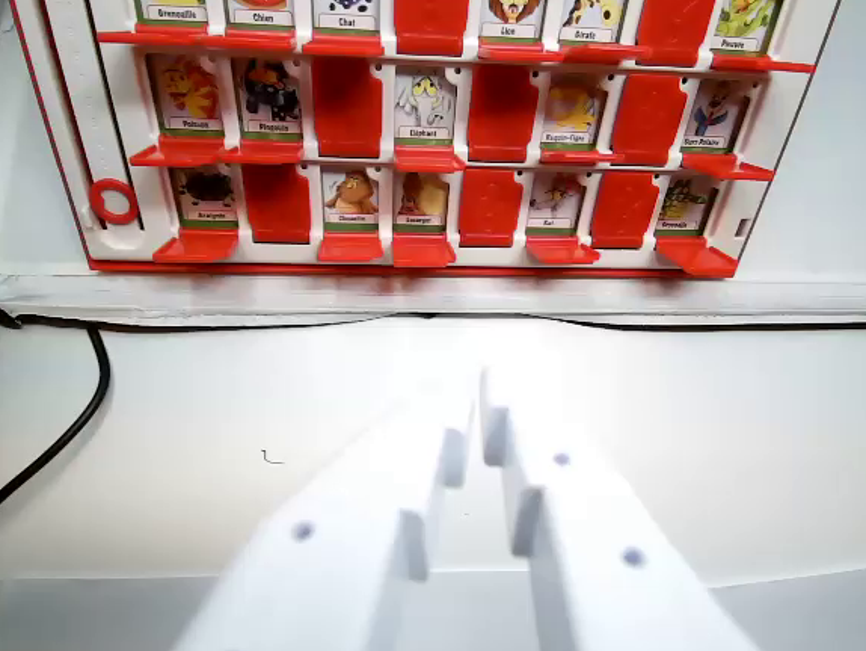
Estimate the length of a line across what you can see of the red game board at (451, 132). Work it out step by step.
Real size ~ 31.8 cm
Edges: (52, 132), (788, 132)
Size in pixels = 788 - 52 = 736 px
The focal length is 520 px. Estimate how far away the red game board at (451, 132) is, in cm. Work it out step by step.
Depth = focal length * real size / size in pixels = 520 * 31.8 / 736 = 22.5 cm
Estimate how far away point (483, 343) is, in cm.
27.5
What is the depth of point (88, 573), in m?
0.220
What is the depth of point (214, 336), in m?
0.268
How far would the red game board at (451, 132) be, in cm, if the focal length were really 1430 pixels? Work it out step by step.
Depth = focal length * real size / size in pixels = 1430 * 31.8 / 736 = 61.8 cm
